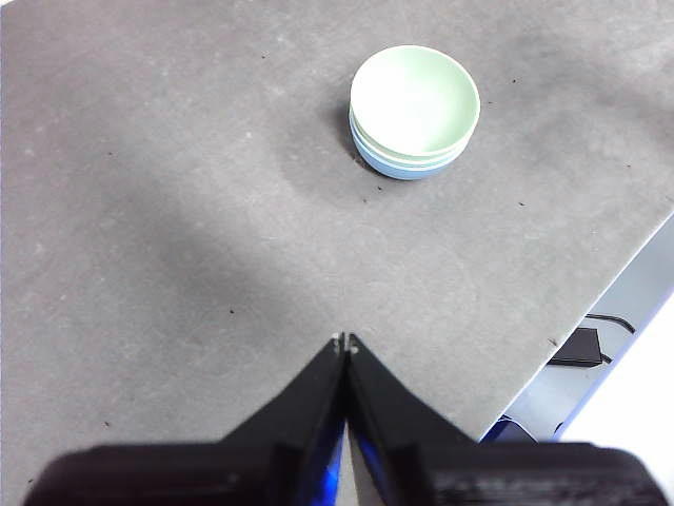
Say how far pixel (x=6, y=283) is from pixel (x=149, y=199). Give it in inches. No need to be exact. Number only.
6
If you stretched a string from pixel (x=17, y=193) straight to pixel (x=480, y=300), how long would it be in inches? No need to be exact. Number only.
20
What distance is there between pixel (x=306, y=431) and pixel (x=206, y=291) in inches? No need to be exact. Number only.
17
